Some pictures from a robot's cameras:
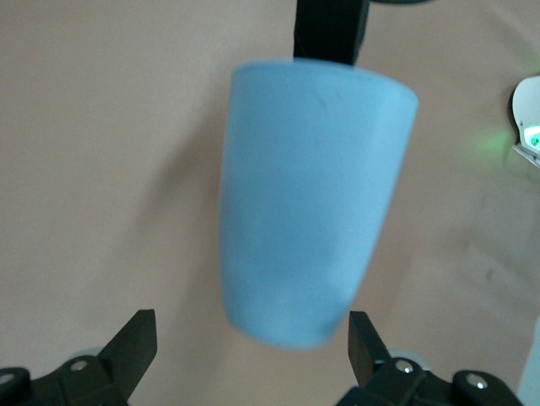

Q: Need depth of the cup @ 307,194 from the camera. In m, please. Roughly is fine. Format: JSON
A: {"estimate_m": 0.20}
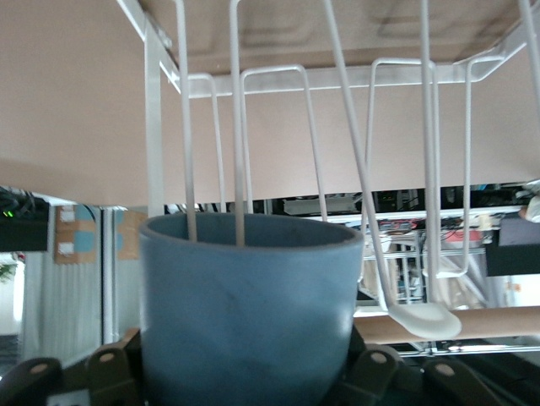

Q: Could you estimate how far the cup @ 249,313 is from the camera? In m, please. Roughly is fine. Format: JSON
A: {"estimate_m": 0.08}
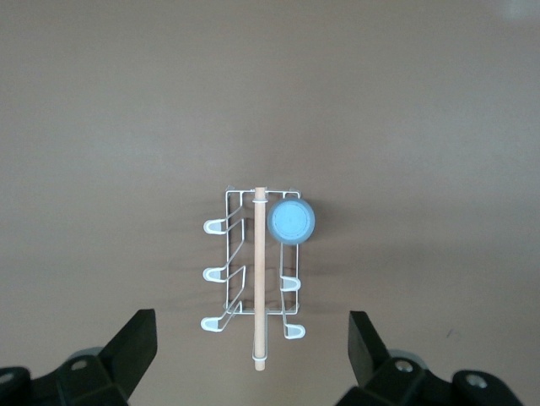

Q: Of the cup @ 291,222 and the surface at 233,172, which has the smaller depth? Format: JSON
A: {"estimate": "cup @ 291,222"}
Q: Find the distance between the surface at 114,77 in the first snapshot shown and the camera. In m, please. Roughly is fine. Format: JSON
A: {"estimate_m": 0.48}
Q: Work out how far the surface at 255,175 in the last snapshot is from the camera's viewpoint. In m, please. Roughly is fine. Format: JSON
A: {"estimate_m": 0.60}
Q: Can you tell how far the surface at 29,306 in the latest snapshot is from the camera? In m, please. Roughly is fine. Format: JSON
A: {"estimate_m": 0.61}
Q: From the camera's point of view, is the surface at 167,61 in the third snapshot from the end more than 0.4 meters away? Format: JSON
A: {"estimate": true}
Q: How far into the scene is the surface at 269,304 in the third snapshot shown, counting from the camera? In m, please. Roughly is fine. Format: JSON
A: {"estimate_m": 0.62}
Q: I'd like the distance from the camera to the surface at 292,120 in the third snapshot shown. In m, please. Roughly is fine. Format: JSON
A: {"estimate_m": 0.59}
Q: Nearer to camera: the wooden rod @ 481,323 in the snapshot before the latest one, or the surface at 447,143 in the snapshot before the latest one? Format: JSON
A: {"estimate": "wooden rod @ 481,323 in the snapshot before the latest one"}
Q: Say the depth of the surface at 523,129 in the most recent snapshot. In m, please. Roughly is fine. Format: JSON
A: {"estimate_m": 0.59}
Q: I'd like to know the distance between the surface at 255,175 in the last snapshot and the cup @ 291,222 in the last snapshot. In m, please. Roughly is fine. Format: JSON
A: {"estimate_m": 0.18}
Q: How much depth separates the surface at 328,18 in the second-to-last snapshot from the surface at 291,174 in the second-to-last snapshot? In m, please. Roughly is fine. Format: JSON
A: {"estimate_m": 0.42}
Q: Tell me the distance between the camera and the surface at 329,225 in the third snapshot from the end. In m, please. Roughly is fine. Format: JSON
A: {"estimate_m": 0.20}
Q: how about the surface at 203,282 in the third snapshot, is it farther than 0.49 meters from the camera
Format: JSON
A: {"estimate": true}
